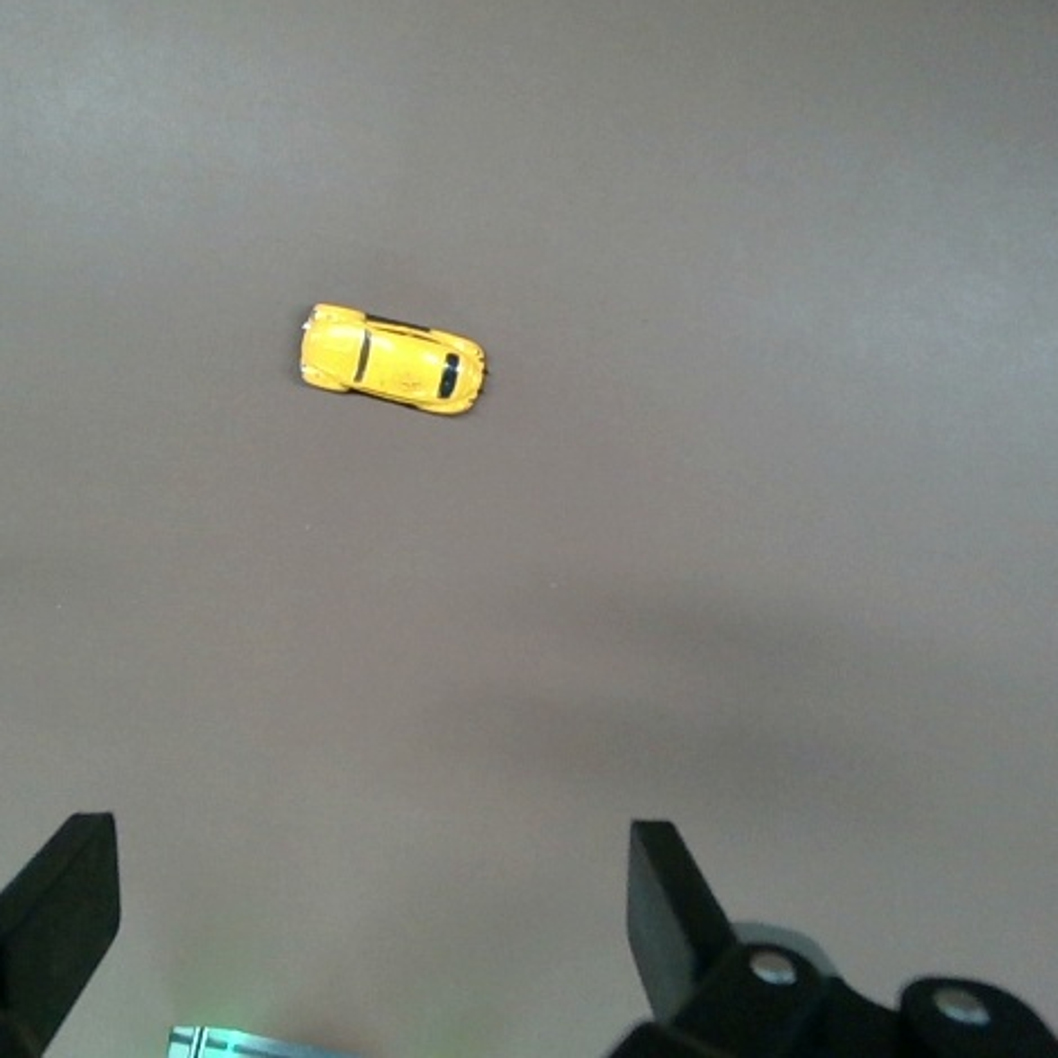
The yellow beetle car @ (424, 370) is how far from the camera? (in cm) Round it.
49 cm
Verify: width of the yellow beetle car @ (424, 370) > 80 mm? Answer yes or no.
no
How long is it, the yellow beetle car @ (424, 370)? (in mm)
104 mm
